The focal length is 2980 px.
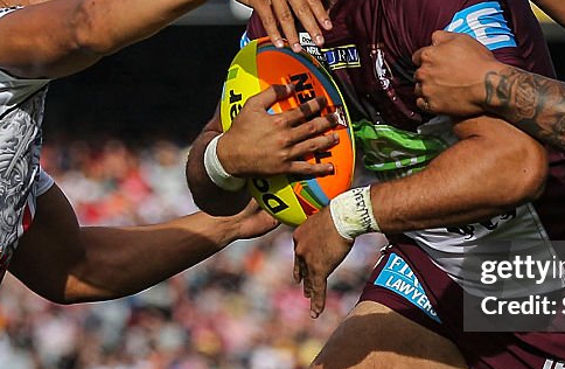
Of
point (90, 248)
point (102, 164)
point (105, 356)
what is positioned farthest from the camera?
point (102, 164)

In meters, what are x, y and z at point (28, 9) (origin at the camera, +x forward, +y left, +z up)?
(8.86, 0.75, 0.52)

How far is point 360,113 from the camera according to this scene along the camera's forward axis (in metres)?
9.93

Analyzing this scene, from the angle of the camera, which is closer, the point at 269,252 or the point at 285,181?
the point at 285,181

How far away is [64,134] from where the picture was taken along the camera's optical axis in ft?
105

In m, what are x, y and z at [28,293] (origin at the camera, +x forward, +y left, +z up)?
(27.27, 2.32, -1.00)

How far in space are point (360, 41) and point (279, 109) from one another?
1.59 feet

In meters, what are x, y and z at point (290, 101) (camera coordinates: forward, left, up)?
(9.11, -0.02, 0.26)

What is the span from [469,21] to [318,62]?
0.66m

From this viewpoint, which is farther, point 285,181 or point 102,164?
point 102,164

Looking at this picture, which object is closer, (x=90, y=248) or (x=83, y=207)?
(x=90, y=248)

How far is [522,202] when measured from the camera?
843 centimetres

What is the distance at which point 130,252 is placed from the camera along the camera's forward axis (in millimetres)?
11174

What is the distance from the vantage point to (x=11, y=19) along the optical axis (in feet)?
29.1

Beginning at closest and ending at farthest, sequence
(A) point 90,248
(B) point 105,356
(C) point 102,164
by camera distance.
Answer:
1. (A) point 90,248
2. (B) point 105,356
3. (C) point 102,164

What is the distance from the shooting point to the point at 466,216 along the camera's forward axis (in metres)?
8.41

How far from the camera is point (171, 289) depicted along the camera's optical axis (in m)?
27.0

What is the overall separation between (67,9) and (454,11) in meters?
1.16

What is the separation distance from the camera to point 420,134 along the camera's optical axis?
9726 mm

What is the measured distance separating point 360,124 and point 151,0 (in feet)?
5.60

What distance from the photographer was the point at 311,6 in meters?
8.21

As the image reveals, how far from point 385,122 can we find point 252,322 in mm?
16901

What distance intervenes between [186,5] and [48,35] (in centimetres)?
46
